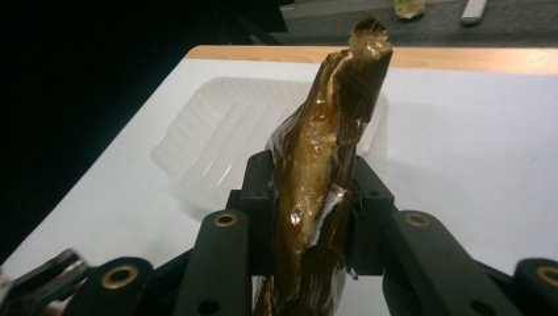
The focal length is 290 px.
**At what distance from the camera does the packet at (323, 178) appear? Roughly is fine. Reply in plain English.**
The packet at (323, 178) lies at roughly 74 millimetres from the camera.

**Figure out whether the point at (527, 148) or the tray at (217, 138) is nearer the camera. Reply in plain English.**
Of the tray at (217, 138) and the point at (527, 148), the one in front from the camera's view is the point at (527, 148).

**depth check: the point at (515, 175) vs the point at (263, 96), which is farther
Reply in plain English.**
In this photo, of the point at (515, 175) and the point at (263, 96), the more distant one is the point at (263, 96).

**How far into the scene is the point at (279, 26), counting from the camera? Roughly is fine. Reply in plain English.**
The photo places the point at (279, 26) at a depth of 1543 millimetres.

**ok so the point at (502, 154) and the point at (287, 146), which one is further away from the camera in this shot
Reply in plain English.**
Of the two, the point at (502, 154) and the point at (287, 146), the farther is the point at (502, 154).

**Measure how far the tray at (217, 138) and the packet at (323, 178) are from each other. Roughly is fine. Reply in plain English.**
Taking depth into account, the tray at (217, 138) and the packet at (323, 178) are 289 millimetres apart.

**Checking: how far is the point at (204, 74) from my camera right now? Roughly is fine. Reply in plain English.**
The camera sees the point at (204, 74) at a depth of 551 millimetres.

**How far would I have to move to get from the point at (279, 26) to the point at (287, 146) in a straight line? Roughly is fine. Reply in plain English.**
A straight line from the point at (279, 26) to the point at (287, 146) would be 1621 millimetres long.

